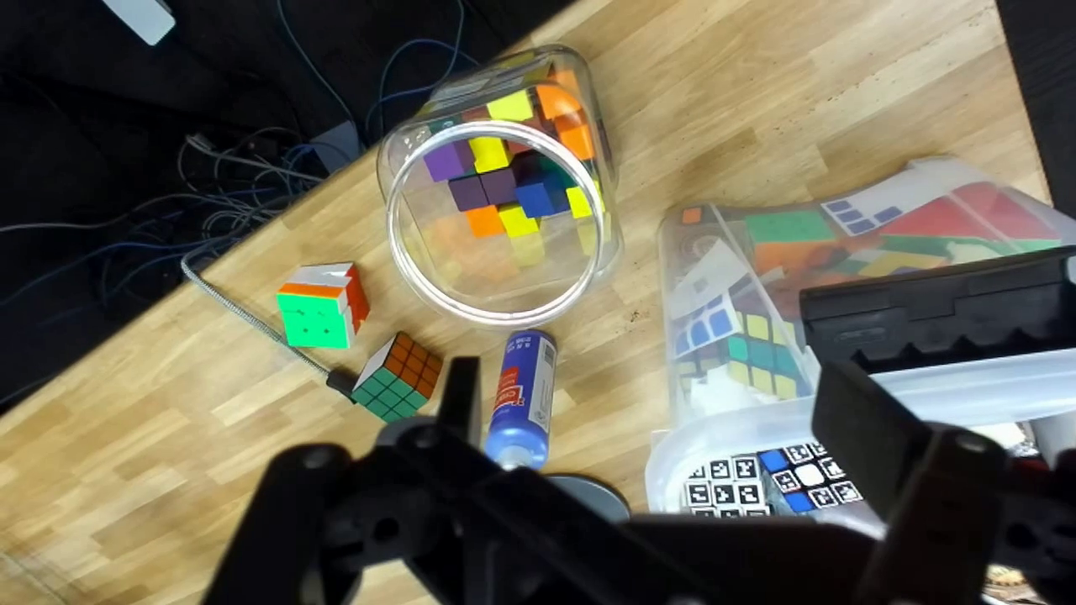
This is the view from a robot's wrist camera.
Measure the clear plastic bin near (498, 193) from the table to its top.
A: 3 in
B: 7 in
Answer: B: 7 in
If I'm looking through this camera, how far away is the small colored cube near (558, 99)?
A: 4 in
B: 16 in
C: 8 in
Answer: B: 16 in
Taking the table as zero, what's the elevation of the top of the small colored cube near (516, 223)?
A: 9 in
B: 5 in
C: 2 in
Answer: C: 2 in
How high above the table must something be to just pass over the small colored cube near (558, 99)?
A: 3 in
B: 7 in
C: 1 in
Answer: A: 3 in
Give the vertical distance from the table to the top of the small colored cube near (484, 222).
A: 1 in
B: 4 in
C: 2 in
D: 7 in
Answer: C: 2 in
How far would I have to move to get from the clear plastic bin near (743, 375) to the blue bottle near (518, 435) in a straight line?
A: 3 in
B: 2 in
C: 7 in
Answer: C: 7 in
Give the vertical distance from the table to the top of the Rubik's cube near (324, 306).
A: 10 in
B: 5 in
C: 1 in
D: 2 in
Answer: D: 2 in
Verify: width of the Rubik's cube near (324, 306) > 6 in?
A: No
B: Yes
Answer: A: No
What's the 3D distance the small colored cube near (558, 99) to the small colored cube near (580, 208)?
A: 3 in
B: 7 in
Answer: A: 3 in
